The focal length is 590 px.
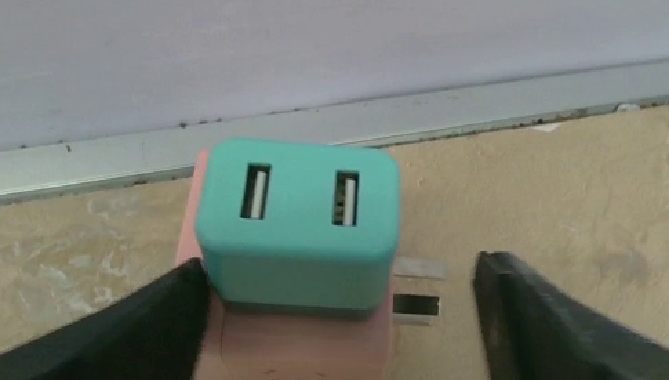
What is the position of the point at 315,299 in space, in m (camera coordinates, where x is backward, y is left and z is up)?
(-0.131, 0.004, -0.024)

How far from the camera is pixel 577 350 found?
8.6 cm

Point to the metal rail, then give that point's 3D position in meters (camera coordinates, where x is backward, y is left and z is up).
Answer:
[618,91], at (-0.273, -0.137, 0.047)

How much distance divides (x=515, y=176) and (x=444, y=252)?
0.048m

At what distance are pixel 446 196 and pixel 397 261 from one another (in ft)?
0.114

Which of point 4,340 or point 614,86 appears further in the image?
point 614,86

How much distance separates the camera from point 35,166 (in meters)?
0.240

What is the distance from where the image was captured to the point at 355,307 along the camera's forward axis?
0.136 meters

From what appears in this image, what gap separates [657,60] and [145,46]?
24.6 centimetres

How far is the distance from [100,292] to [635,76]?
0.255 meters

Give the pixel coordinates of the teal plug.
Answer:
(301, 223)

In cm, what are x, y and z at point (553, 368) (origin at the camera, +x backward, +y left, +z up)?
(-9.6, -3.6, -2.9)

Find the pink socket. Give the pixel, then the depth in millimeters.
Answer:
(294, 353), 142 millimeters

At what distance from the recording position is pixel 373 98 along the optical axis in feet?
0.897

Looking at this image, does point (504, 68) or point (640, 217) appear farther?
point (504, 68)

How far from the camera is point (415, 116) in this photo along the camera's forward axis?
26.0 centimetres

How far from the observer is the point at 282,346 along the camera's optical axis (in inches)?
5.59

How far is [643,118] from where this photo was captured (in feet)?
0.849

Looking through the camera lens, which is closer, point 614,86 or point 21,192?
point 21,192

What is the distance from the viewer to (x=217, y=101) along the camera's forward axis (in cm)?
25.9
